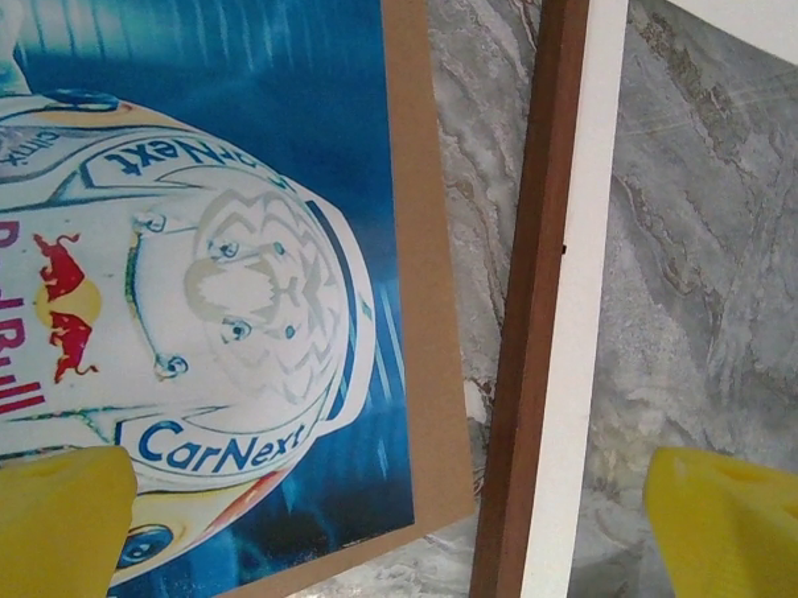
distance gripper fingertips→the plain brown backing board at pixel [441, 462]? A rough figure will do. My estimate: 12 cm.
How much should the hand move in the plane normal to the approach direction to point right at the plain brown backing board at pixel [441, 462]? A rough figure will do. Go 2 cm right and 8 cm down.
